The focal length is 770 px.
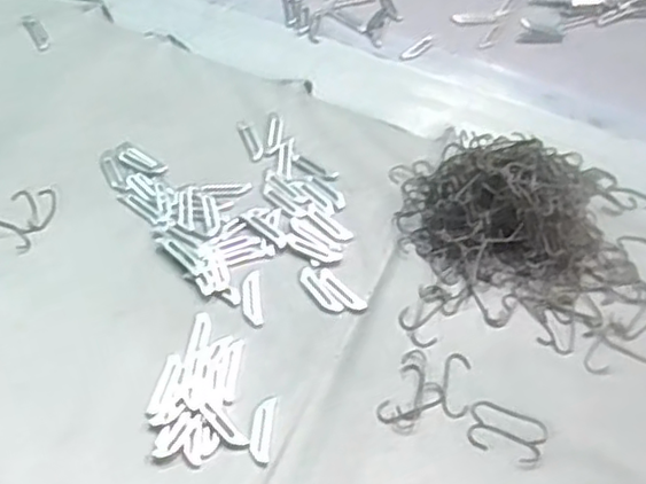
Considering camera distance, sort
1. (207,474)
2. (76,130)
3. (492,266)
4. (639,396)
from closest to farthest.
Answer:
(207,474) → (639,396) → (492,266) → (76,130)

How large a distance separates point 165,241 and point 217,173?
0.07m

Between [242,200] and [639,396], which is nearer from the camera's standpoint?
[639,396]

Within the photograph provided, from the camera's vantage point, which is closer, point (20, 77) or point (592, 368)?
point (592, 368)

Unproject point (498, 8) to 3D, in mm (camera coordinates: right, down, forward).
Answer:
(158, -210, 693)

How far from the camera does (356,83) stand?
625 mm

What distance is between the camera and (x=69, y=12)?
65.1cm

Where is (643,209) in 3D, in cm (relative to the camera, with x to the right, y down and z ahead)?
(23.2, -2.4, 56.1)

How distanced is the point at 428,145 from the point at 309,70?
12.1cm

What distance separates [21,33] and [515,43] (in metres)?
0.42

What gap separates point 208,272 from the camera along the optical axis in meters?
0.50

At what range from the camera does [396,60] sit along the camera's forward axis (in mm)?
647

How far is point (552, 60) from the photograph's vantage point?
658 mm

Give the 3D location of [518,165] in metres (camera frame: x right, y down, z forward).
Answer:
(0.128, -0.050, 0.507)

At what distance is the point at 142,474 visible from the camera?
421 millimetres

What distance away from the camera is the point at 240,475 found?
424 millimetres

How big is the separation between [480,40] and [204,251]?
0.32 metres

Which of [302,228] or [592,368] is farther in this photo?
[302,228]

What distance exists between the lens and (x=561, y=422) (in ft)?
1.50

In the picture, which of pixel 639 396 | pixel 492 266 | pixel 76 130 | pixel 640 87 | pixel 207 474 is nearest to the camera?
pixel 207 474

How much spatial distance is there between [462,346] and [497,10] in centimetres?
35.1

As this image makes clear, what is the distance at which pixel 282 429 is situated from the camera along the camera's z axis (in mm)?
441

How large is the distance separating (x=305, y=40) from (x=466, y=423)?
1.165ft
